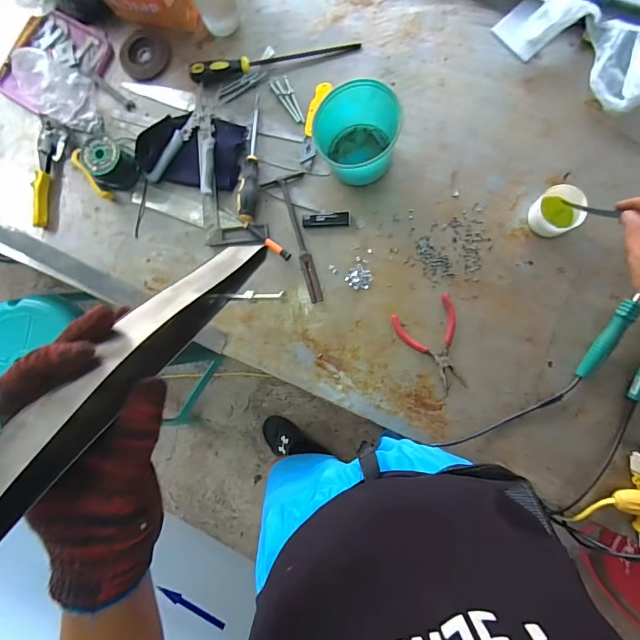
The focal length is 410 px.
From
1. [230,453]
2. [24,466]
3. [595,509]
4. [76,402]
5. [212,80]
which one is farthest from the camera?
[230,453]

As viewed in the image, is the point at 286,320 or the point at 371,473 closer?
the point at 371,473

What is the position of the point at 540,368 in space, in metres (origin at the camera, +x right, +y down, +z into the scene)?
(0.342, 0.075, 0.638)

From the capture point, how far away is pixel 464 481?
0.439 metres

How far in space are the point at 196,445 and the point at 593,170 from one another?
139.7 cm

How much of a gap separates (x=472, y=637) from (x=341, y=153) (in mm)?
658

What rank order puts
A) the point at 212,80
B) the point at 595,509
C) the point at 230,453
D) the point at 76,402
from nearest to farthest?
the point at 76,402 < the point at 595,509 < the point at 212,80 < the point at 230,453

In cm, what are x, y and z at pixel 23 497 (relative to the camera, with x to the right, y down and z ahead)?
(-13.4, 8.0, 18.5)

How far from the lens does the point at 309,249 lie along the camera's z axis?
0.697m

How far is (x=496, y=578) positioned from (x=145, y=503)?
0.240 metres

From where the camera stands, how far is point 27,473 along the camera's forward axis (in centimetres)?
18.6

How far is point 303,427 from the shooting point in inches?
56.67

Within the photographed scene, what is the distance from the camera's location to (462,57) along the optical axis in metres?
0.681

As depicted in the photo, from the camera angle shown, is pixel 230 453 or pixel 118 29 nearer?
pixel 118 29

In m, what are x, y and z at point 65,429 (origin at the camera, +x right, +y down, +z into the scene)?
(-0.126, 0.054, 0.203)

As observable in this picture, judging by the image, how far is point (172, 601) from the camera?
1.173 meters

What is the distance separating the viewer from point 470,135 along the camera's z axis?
672 millimetres

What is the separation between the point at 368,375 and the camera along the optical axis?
0.674 metres

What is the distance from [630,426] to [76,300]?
1059 mm

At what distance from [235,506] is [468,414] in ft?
3.539

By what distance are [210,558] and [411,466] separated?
121.4cm

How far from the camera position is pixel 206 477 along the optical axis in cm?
147.4

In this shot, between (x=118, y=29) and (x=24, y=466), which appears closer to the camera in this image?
(x=24, y=466)
